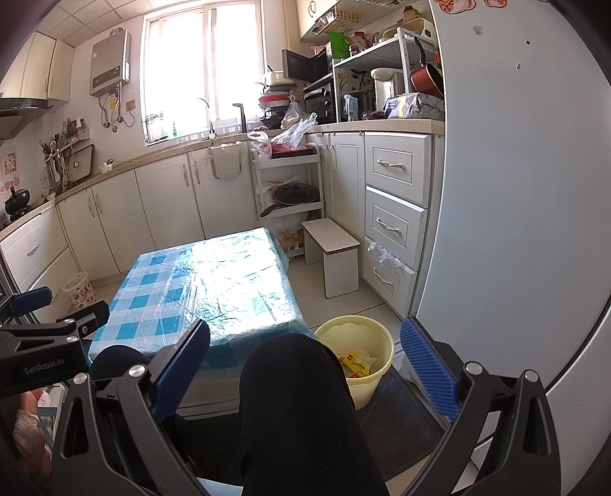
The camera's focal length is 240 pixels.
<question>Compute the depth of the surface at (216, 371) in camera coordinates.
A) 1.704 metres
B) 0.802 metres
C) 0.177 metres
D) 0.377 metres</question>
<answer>D</answer>
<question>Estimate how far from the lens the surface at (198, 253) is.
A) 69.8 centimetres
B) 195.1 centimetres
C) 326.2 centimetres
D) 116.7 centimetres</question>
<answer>A</answer>
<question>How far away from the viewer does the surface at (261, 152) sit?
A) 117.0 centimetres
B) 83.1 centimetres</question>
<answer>A</answer>
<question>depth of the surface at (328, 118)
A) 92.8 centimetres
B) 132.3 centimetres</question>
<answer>B</answer>
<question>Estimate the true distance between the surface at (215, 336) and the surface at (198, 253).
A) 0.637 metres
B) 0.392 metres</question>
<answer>B</answer>
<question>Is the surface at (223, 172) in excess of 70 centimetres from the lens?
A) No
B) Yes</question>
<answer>B</answer>
